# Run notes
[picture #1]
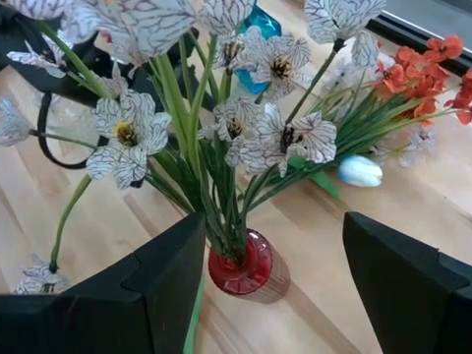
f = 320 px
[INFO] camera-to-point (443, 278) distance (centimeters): 6.1
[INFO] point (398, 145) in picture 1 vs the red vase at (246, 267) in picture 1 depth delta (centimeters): 11.1
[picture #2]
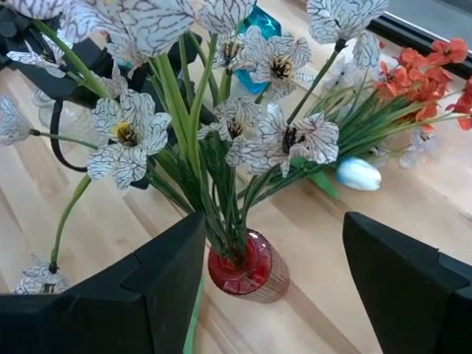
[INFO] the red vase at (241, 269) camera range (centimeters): 23.2
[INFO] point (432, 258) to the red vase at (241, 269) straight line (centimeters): 17.4
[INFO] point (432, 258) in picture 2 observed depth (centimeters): 7.0
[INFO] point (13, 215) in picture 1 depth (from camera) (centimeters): 46.4
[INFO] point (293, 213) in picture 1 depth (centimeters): 35.9
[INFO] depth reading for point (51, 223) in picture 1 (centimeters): 44.2
